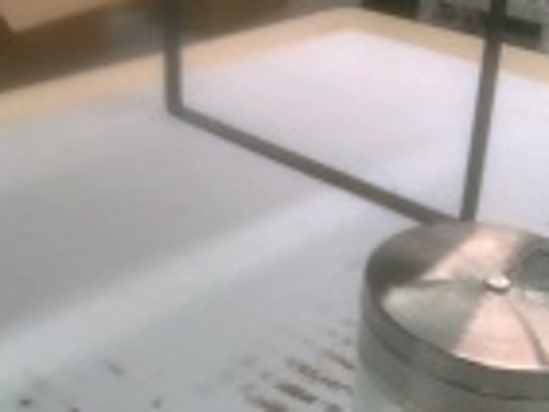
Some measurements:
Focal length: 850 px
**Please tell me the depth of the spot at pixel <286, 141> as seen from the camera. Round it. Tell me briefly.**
The camera sees the spot at pixel <286, 141> at a depth of 18 in.

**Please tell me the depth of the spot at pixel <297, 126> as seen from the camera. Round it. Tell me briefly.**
The camera sees the spot at pixel <297, 126> at a depth of 19 in.

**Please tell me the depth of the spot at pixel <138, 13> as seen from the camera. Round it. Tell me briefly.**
The camera sees the spot at pixel <138, 13> at a depth of 109 in.

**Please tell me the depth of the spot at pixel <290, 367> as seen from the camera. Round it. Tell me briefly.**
The camera sees the spot at pixel <290, 367> at a depth of 12 in.

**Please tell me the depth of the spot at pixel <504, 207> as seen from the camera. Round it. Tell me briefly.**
The camera sees the spot at pixel <504, 207> at a depth of 16 in.

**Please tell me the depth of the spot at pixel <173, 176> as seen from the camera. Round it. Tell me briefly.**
The camera sees the spot at pixel <173, 176> at a depth of 17 in.

